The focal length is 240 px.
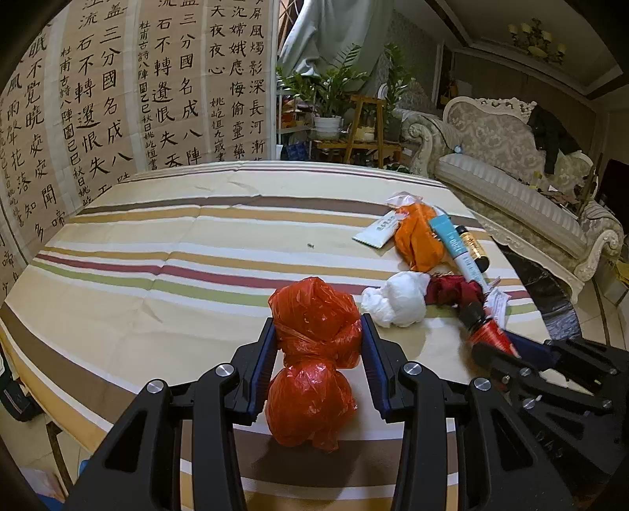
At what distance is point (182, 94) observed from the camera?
0.623 m

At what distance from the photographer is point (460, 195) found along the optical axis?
1397 millimetres

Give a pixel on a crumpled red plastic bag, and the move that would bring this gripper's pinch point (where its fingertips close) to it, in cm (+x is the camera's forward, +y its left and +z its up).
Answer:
[315,354], offset (-3.1, 0.1, -0.4)

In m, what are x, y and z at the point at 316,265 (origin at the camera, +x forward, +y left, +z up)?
(0.222, 0.001, -0.001)

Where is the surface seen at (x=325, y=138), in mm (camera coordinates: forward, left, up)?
(1180, -42, 681)

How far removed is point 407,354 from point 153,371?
17.9 cm

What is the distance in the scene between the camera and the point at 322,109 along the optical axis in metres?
1.162

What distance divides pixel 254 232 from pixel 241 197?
3.82 inches

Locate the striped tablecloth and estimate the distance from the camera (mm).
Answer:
(177, 252), 225 mm

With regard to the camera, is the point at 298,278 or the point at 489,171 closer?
the point at 298,278

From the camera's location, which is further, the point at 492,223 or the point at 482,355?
the point at 492,223

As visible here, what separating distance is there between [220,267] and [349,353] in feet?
0.510

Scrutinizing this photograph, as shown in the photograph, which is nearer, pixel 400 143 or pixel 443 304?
pixel 443 304

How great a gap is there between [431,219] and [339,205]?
128 mm

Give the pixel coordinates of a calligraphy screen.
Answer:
(118, 98)

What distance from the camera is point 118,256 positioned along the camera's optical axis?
21.4cm

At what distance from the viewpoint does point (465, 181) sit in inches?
51.17

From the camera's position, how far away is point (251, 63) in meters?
0.725

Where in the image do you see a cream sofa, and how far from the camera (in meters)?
(511, 185), 1.116 meters

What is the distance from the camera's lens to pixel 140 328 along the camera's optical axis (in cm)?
15.1

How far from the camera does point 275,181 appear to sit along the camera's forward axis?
37.2cm
